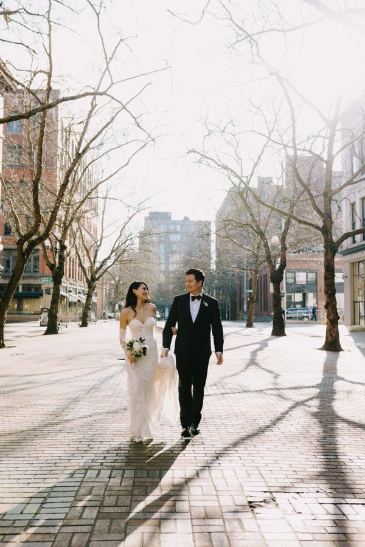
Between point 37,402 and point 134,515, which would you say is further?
point 37,402

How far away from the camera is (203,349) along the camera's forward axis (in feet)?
18.6

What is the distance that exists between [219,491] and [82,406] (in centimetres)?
393

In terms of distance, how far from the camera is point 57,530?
10.8ft

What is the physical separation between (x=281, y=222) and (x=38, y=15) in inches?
1005

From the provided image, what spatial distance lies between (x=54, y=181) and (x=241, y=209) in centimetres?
1804

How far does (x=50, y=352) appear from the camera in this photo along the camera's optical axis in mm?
16375

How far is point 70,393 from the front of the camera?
8.57 meters

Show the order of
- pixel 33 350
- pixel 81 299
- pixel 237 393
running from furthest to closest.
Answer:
pixel 81 299
pixel 33 350
pixel 237 393

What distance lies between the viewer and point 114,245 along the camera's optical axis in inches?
1533

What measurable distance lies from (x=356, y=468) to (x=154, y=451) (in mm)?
1991

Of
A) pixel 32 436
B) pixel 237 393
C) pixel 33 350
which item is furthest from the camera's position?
pixel 33 350

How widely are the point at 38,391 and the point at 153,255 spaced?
5056cm

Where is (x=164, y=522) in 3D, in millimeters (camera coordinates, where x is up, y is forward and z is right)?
(-1727, 3416, -124)

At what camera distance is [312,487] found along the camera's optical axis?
4.13 meters

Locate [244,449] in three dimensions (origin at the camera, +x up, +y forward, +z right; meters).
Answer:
(-1.87, 5.23, 0.66)

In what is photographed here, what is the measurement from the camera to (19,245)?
1775 cm

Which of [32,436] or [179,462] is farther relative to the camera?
[32,436]

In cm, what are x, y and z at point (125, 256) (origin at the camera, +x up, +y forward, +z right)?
(191, 5616, -648)

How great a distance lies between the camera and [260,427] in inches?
243

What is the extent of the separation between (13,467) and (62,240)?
70.8ft

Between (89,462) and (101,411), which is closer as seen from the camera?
(89,462)

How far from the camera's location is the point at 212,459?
4859 millimetres
